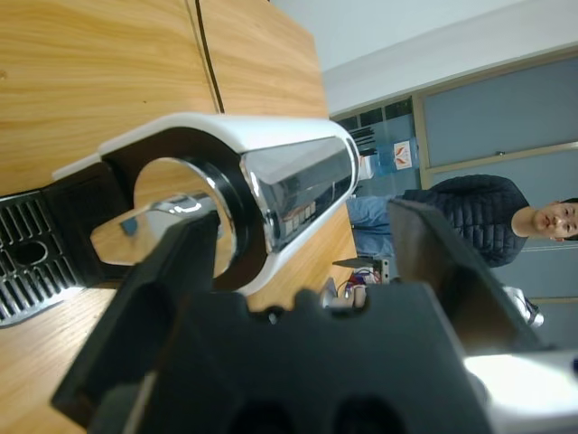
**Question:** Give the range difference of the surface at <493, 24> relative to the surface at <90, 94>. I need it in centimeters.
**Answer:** 130

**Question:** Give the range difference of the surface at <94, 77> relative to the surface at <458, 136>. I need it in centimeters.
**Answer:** -171

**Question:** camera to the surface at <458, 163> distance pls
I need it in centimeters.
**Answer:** 201

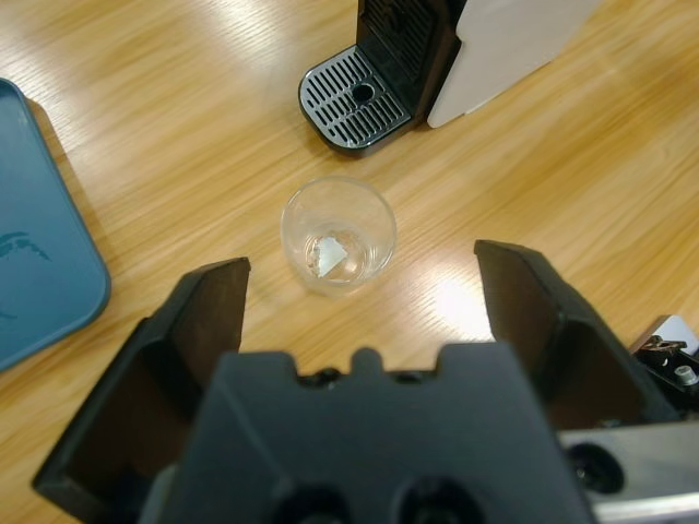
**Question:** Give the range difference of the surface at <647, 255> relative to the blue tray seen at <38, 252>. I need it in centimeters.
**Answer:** 6

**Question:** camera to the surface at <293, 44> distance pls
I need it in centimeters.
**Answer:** 30

